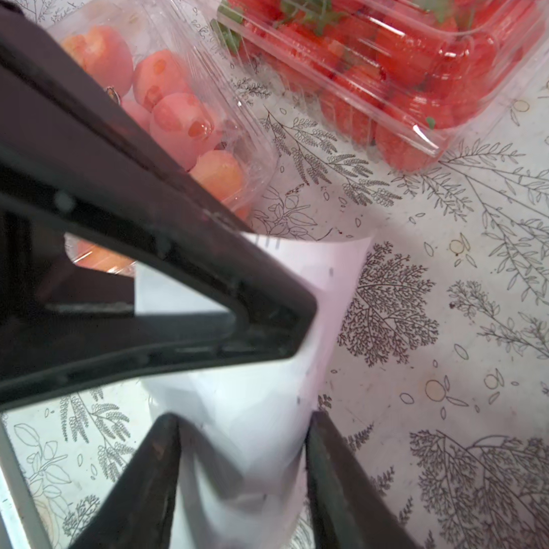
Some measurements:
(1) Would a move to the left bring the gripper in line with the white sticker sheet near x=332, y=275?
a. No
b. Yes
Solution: a. No
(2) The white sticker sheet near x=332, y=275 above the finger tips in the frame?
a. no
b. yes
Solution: b. yes
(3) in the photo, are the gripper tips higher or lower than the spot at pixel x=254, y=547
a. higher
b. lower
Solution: a. higher
